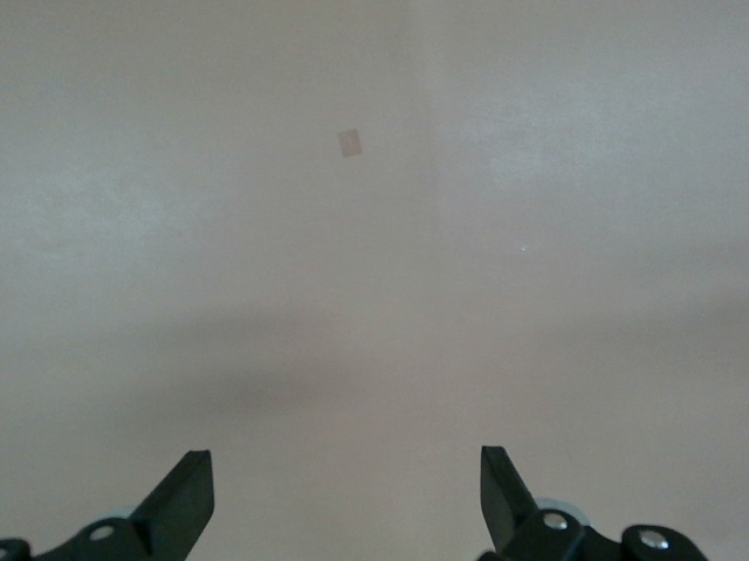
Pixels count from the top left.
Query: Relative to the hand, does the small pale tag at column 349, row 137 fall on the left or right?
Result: Left.
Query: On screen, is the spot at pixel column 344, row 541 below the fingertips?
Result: Yes.
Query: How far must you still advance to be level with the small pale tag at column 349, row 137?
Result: 15.4 in.
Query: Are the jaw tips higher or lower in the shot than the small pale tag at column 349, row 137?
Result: Lower.
